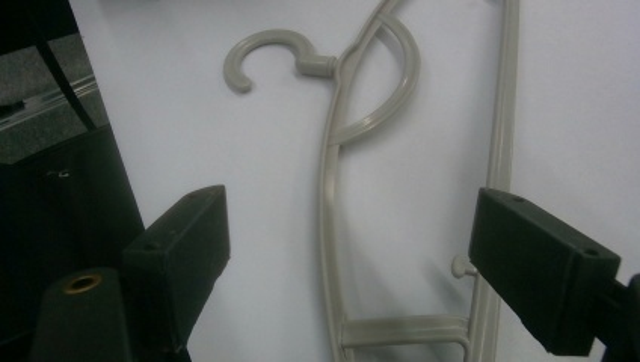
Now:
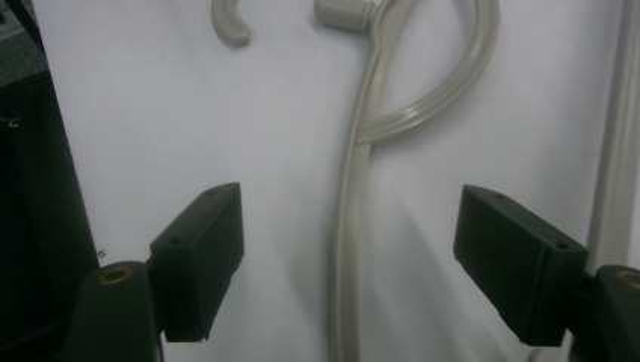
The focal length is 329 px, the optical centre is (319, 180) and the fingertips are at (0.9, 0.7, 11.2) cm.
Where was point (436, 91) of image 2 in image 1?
[383, 106]
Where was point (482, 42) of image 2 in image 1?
[409, 74]
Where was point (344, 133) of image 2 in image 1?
[321, 141]
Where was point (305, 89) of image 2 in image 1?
[291, 117]
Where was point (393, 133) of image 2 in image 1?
[355, 135]
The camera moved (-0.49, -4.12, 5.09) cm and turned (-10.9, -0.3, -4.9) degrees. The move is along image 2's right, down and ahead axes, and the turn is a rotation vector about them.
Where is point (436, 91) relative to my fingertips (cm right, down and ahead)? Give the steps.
Same point in image 1: (383, 106)
Lens distortion: small
Without the rotation = (383, 106) rotated by (10.9, 0.3, 4.9) degrees = (398, 43)
Parallax in y = 43 - 91 = -48 px
Pixels from centre = 43 - 180 = -137 px
Depth = (focal length · move down - pixels from centre · move ahead) / parallax = (329 · (-4.12) - (-137) · 5.09) / (-48) = (-1355.48 - (-697.33)) / (-48) = -658.15 / (-48) = 13.7 cm
Right of the camera = (x - centre x) · depth / focal length = (436 - 319) · 13.7 / 329 = 4.9 cm
Down from the camera = (y - centre y) · depth / focal length = (91 - 180) · 13.7 / 329 = -3.7 cm
Offset = (right, down, depth) - fingertips = (4.9, -3.7, 13.7) - (0.9, 0.7, 11.2) = (4.0, -4.4, 2.5) cm
Between the fingers? no
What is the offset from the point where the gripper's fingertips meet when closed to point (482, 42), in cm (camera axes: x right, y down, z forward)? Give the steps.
Same point in image 1: (409, 74)
Lens distortion: small
Without the rotation = (409, 74) rotated by (10.9, 0.3, 4.9) degrees = (431, 9)
Parallax in x = 431 - 482 = -51 px
Pixels from centre = 431 - 319 = 112 px
Depth = (focal length · move right - pixels from centre · move ahead) / parallax = (329 · (-0.49) - 112 · 5.09) / (-51) = (-161.21 - 570.08) / (-51) = -731.29 / (-51) = 14.3 cm
Right of the camera = (x - centre x) · depth / focal length = (482 - 319) · 14.3 / 329 = 7.1 cm
Down from the camera = (y - centre y) · depth / focal length = (42 - 180) · 14.3 / 329 = -6.0 cm
Offset = (right, down, depth) - fingertips = (7.1, -6.0, 14.3) - (0.9, 0.7, 11.2) = (6.2, -6.7, 3.1) cm
Between the fingers? no
